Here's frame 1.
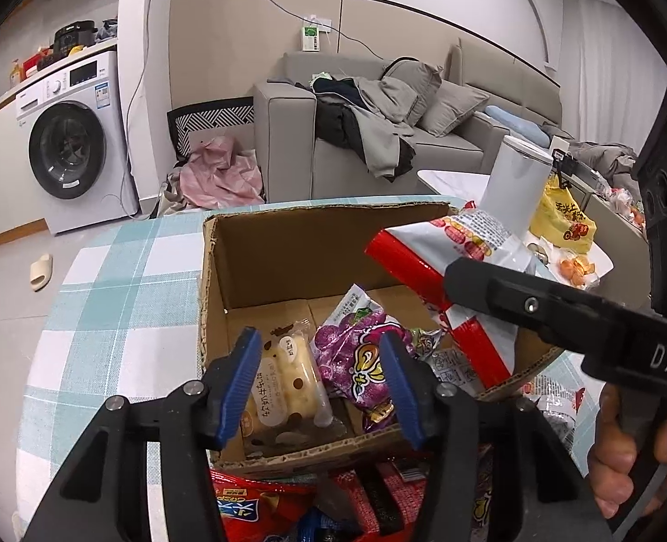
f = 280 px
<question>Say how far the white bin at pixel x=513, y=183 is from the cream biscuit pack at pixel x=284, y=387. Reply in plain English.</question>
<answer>Estimated: 80.2 cm.</answer>
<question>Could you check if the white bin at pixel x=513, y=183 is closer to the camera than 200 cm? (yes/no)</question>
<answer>yes</answer>
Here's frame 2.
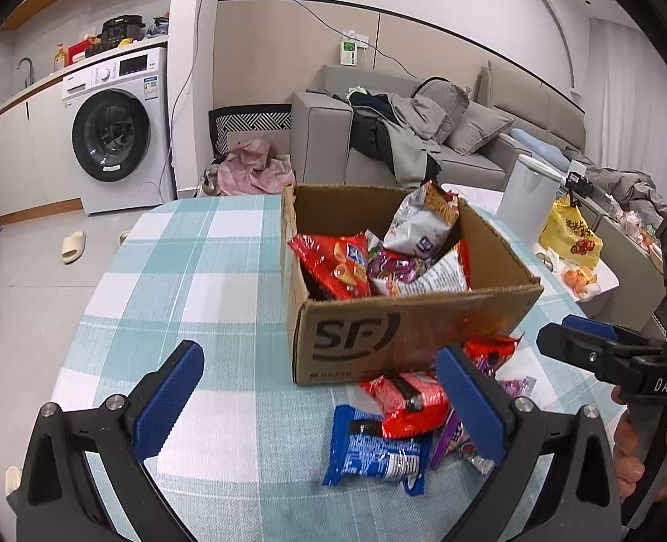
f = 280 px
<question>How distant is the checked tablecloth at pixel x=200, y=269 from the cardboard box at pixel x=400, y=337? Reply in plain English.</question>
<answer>31.4 cm</answer>
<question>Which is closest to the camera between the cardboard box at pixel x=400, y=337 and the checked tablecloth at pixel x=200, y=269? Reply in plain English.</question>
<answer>The cardboard box is the nearer one.</answer>
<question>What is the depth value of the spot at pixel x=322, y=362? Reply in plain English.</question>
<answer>Depth: 23.9 cm.</answer>
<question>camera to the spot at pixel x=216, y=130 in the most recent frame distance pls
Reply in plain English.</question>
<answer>Maybe 209.7 cm.</answer>
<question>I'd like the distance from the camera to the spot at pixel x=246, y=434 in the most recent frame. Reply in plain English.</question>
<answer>Its depth is about 22.5 cm.</answer>
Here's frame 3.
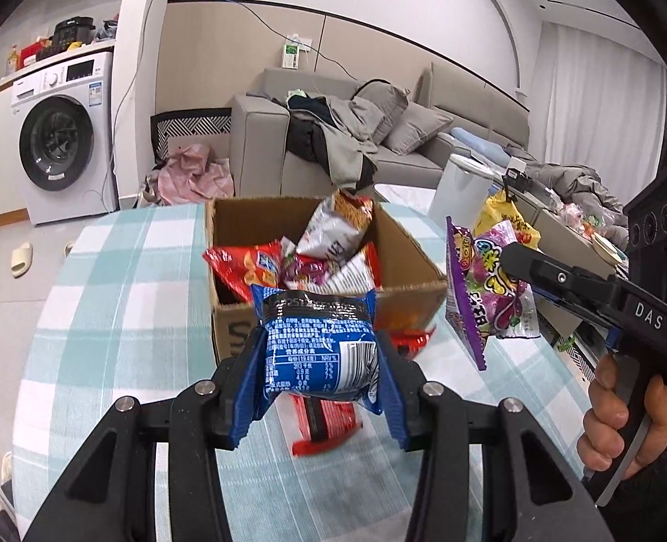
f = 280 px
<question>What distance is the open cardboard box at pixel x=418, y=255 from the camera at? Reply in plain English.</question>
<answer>It's roughly 35.2 cm from the lens.</answer>
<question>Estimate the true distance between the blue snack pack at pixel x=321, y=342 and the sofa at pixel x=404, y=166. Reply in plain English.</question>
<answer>Looks like 195.6 cm.</answer>
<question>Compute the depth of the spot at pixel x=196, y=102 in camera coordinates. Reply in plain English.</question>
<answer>Somewhere near 190.6 cm.</answer>
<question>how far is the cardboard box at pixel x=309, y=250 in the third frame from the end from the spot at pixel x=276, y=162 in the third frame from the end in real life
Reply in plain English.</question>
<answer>~123.3 cm</answer>
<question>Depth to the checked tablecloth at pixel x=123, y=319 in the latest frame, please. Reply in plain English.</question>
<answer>The depth is 30.8 cm.</answer>
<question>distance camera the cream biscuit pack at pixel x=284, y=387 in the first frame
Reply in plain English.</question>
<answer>That's 19.5 cm.</answer>
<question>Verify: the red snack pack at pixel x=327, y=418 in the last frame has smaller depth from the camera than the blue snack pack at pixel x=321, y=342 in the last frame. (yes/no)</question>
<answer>no</answer>
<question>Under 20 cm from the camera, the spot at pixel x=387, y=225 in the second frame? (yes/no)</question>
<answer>no</answer>
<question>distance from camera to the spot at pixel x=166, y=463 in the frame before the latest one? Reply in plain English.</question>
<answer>It's roughly 18.0 cm from the lens.</answer>
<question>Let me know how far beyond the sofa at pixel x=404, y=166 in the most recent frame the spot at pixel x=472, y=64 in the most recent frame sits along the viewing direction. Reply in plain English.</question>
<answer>By about 52.9 cm.</answer>
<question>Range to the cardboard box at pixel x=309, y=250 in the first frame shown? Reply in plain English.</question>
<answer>Estimated at 27.4 cm.</answer>
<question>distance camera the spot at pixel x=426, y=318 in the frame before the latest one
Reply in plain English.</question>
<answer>Maybe 21.6 cm.</answer>
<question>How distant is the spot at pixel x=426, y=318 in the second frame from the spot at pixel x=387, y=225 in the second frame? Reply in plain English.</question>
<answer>Straight line: 20.0 cm.</answer>
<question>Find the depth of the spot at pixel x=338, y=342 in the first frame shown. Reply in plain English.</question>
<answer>21.3 cm, roughly.</answer>
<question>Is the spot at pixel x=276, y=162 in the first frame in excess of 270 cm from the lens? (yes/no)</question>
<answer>no</answer>
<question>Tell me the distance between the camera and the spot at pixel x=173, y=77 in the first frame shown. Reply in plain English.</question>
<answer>About 162.3 cm.</answer>
